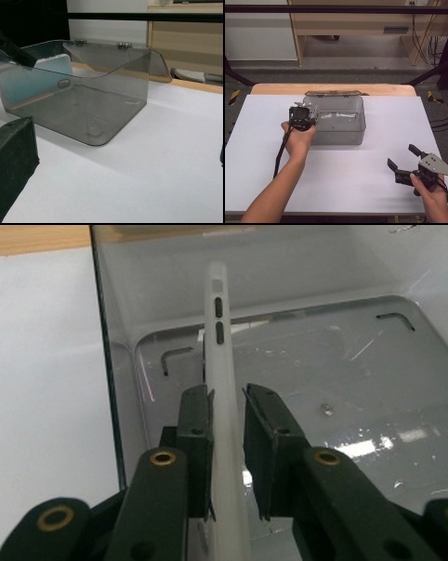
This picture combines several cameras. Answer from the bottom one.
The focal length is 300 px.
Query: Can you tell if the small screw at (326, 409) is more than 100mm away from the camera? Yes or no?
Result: Yes.
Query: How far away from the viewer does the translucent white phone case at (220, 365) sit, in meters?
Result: 0.101m.
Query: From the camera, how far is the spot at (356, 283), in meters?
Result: 0.254m.
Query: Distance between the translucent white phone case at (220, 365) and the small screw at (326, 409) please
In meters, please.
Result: 0.118m.
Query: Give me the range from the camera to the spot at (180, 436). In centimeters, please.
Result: 7.6cm.
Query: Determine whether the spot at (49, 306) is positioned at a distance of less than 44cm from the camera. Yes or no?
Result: Yes.
